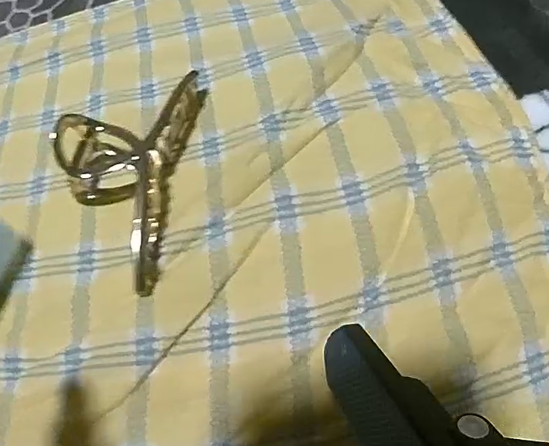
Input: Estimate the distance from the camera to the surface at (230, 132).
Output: around 21.4 cm
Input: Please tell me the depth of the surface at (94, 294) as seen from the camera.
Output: around 17.8 cm
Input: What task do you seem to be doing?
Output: I seem to be reaching to pick up a metallic gold hair claw clip from a cloth.
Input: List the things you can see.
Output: Gold claw clip, yellow and blue checked cloth, black gripper finger, pale object at left edge, dark surface with hexagon pattern, whitish object at right edge.
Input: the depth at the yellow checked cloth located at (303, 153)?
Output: around 20.4 cm
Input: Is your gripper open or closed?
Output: I can't tell for sure, because only one black finger is clearly visible.
